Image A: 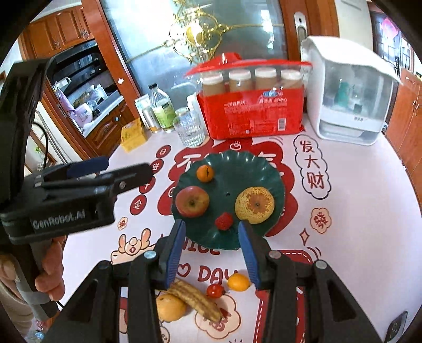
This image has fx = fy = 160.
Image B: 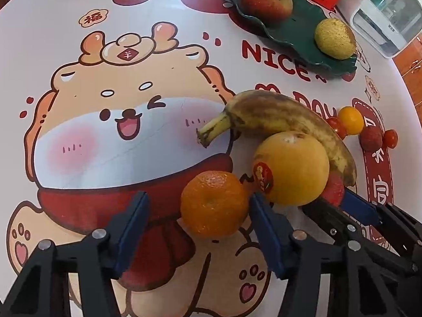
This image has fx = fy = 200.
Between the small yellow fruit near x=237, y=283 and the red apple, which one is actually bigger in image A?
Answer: The red apple
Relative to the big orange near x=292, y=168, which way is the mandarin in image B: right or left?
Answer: Left
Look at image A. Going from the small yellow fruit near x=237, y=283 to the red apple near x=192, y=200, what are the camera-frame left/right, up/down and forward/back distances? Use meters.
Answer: 0.078 metres left, 0.125 metres up, 0.084 metres forward
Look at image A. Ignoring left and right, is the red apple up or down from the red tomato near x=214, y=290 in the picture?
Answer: Up
